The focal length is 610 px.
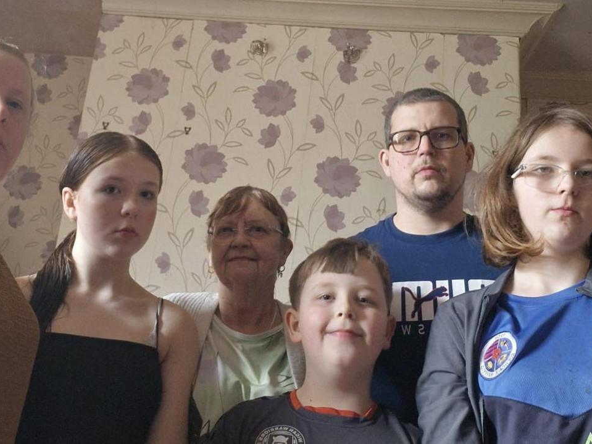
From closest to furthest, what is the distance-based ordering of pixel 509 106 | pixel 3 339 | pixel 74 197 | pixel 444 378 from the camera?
pixel 3 339, pixel 444 378, pixel 74 197, pixel 509 106

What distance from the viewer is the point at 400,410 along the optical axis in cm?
121

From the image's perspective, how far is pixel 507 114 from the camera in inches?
94.4

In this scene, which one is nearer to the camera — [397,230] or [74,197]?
[74,197]

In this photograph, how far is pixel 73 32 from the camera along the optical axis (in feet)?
8.75

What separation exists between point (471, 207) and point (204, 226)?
99cm

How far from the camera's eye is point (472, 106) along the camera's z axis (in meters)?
2.41

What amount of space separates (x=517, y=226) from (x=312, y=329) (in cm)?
42

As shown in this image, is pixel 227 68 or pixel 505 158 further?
pixel 227 68

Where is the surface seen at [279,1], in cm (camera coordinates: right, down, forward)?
(-7, -90, 248)

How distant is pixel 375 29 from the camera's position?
2.50 metres

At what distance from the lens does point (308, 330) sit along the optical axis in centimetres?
116

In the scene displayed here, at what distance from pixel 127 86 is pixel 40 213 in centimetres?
72

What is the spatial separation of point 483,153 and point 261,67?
931 mm

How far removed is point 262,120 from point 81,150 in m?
1.22

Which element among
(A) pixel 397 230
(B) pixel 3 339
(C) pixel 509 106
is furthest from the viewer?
(C) pixel 509 106

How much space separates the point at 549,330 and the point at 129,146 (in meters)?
0.84

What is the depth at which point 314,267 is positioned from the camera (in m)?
1.24

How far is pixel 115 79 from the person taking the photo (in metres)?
2.44

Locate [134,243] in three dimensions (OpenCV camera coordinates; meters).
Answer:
(-0.32, 0.04, 1.18)

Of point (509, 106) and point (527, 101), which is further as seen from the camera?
point (527, 101)

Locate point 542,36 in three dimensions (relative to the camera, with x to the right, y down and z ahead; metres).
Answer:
(1.01, -0.76, 2.55)

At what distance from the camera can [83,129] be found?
237 cm
